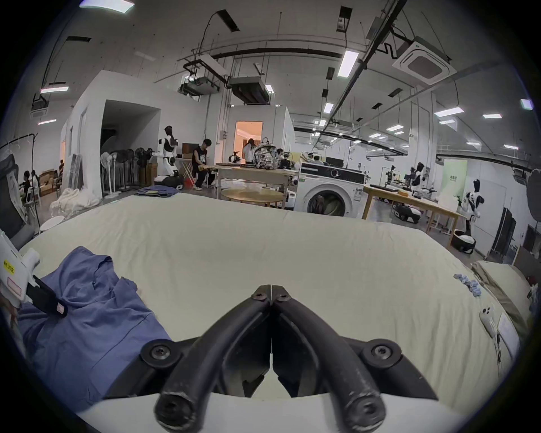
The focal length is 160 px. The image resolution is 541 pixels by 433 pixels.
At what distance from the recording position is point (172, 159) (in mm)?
3142

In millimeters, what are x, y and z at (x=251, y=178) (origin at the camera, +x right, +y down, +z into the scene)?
(-185, -378, 1548)

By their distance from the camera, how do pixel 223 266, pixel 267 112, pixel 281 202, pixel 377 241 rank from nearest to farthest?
pixel 223 266, pixel 377 241, pixel 281 202, pixel 267 112

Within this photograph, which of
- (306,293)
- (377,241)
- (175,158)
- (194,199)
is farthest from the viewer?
(175,158)

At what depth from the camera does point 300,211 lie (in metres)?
1.414

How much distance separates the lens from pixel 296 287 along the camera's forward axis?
33.8cm

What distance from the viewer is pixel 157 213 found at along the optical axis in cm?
61.0

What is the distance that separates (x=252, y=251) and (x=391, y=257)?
1.661 ft

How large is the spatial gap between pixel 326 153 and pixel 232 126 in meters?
4.573

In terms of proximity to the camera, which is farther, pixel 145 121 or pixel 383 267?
pixel 145 121

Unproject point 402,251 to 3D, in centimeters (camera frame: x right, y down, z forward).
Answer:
(56.4, 14.7, 52.1)

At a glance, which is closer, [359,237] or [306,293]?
[306,293]

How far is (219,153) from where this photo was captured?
227.64 inches

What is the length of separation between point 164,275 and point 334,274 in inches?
16.62

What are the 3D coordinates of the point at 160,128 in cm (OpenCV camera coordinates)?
(-328.1, -263.6, 356.4)

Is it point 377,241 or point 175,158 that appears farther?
point 175,158

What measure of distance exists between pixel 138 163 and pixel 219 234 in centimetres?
465.3

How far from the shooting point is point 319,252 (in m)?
0.491

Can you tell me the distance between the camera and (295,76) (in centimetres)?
547.1

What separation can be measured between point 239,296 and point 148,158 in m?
4.784

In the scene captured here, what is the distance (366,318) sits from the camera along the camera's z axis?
0.249 m

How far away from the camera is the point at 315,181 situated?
1291 millimetres

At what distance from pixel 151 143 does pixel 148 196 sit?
4.593 metres
